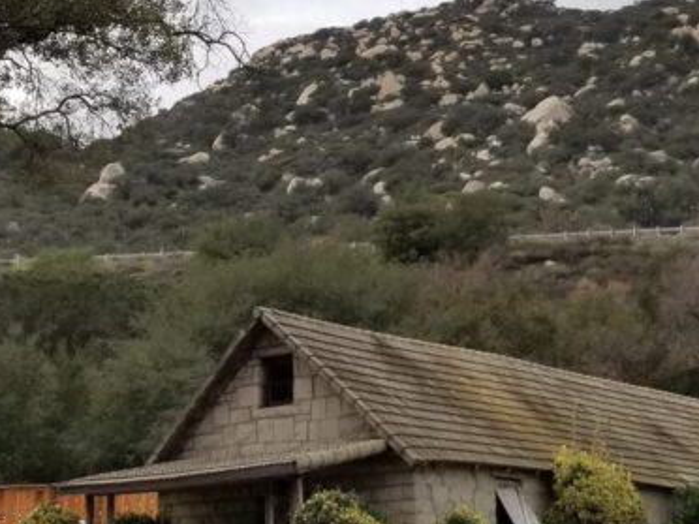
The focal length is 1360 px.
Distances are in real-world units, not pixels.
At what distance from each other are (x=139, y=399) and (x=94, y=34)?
875 inches

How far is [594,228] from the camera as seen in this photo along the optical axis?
62.2 metres

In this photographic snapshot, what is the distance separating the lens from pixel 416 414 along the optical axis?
779 inches

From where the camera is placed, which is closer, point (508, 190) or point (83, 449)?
point (83, 449)

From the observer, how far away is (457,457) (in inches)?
743

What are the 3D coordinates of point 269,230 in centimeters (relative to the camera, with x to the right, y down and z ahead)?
(-295, -120, 5092)

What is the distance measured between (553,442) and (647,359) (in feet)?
71.5

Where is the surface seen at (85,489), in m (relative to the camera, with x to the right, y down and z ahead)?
(-3.84, 3.31, 20.19)

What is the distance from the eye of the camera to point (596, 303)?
45089 mm

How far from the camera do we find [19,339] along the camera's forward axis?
147 ft

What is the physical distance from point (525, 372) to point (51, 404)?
1912 cm

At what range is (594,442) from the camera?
74.9 ft

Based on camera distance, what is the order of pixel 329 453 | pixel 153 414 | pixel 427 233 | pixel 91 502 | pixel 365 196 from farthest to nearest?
pixel 365 196 → pixel 427 233 → pixel 153 414 → pixel 91 502 → pixel 329 453

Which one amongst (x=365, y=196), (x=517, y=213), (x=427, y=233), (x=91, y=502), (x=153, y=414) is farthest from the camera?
(x=365, y=196)

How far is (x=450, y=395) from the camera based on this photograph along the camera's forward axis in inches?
846

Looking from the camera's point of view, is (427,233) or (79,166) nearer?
(79,166)

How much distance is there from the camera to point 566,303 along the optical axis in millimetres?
46684

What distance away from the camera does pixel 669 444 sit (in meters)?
25.4

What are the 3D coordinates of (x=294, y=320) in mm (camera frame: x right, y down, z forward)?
(-845, 893, 21143)

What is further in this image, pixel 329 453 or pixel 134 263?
pixel 134 263

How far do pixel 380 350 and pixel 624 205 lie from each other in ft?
158

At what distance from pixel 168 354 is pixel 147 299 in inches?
438

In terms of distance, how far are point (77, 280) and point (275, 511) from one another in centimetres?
3186
